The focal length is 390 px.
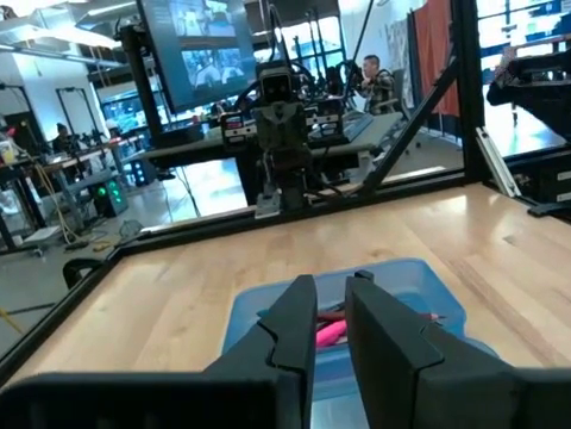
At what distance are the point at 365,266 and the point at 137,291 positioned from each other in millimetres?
386

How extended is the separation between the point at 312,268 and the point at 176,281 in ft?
0.748

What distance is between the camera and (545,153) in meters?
0.726

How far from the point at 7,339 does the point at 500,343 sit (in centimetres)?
298.5

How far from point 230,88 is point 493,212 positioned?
114.1 cm

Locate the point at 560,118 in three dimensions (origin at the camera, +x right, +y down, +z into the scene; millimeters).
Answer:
(536, -187, 741)

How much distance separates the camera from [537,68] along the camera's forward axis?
2.315ft

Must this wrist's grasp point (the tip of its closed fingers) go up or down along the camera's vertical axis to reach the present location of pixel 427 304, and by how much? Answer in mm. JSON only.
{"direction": "down", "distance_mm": 74}

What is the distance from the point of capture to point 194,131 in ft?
4.333

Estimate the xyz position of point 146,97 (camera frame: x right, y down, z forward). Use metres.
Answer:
(-0.452, -0.382, 1.261)

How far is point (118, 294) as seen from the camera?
62.9 centimetres

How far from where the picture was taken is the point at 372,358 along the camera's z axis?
3.10 inches

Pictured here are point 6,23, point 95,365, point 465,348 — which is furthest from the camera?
point 6,23

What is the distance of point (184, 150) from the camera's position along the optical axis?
1.274 meters

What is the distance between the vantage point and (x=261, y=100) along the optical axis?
0.597 m

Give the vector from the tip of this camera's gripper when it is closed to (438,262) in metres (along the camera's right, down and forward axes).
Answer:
(0.184, 0.041, 0.379)

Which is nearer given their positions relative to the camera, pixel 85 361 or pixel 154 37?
pixel 85 361

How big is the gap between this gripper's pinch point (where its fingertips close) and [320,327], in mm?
298

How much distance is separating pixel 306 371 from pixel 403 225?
23.35 inches

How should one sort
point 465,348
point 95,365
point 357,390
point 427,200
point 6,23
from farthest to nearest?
point 6,23 > point 427,200 > point 95,365 > point 357,390 > point 465,348

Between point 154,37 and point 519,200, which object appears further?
point 154,37

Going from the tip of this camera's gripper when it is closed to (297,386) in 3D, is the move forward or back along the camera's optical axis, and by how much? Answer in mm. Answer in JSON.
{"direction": "back", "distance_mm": 55}

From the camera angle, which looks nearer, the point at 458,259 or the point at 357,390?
the point at 357,390

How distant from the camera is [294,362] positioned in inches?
2.39

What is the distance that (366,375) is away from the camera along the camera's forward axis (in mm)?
84

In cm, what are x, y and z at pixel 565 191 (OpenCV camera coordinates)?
(53.7, -4.4, 72.7)
